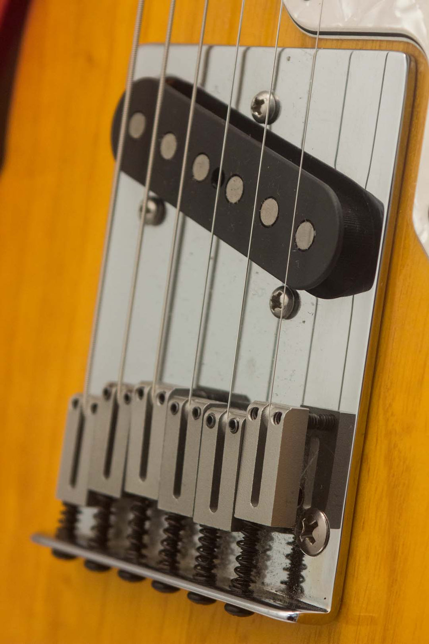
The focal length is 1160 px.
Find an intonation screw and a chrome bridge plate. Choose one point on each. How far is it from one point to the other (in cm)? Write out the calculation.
Intonation screw: at (245, 567), depth ≈ 20.4 cm
Chrome bridge plate: at (305, 338), depth ≈ 20.6 cm
Offset across the image ≈ 4.2 cm
Depth offset = 20.6 - 20.4 = 0.2 cm
Straight-line distance = √(offset across the image² + depth offset²) = √(4.2² + 0.2²) = 4.2 cm
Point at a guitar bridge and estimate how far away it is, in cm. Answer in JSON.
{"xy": [239, 370], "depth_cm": 21.3}
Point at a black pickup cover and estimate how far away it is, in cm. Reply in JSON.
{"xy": [277, 180], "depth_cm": 20.8}
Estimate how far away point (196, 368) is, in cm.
22.0
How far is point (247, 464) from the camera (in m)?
0.20
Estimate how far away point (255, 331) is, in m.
0.21
